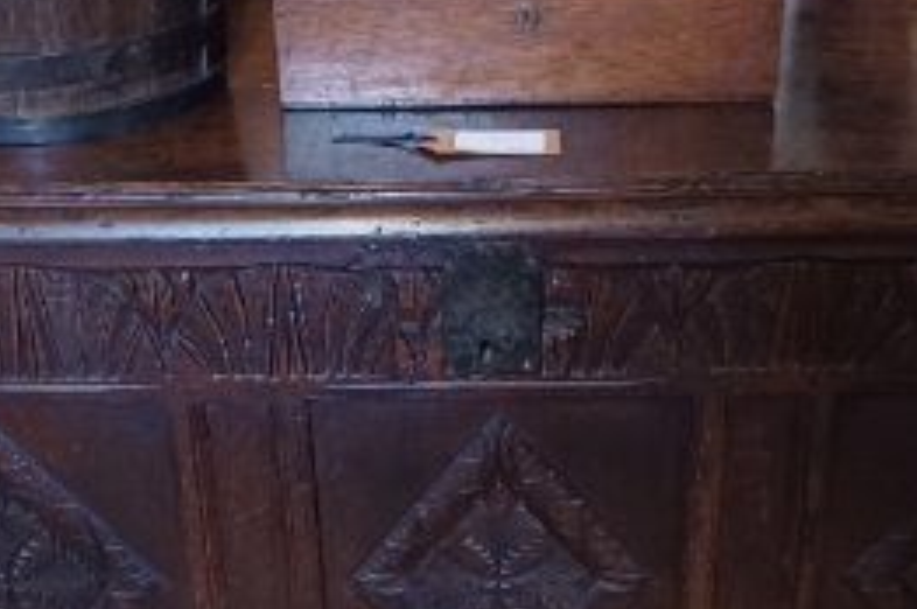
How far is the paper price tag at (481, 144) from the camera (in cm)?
138.9
